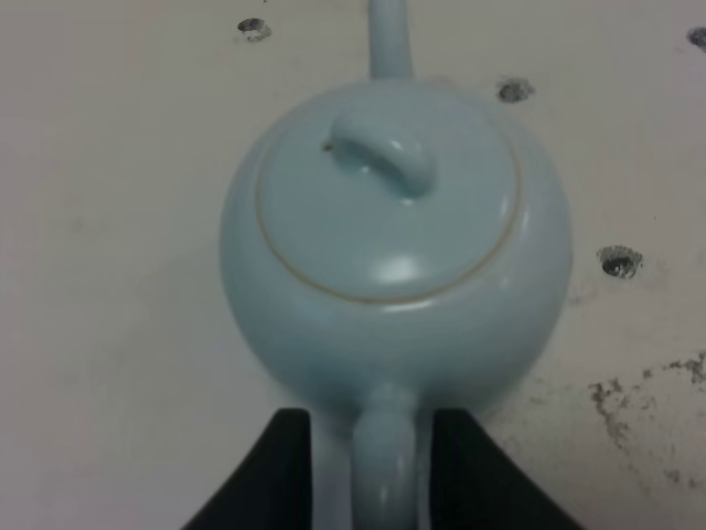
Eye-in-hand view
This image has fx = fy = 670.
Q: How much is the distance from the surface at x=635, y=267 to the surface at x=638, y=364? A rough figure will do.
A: About 3cm
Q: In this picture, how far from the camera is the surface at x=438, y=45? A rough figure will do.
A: About 23cm
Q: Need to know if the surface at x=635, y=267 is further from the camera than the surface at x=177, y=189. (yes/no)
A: No
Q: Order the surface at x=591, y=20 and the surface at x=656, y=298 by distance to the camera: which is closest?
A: The surface at x=656, y=298
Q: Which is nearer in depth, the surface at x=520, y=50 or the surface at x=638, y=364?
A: The surface at x=638, y=364
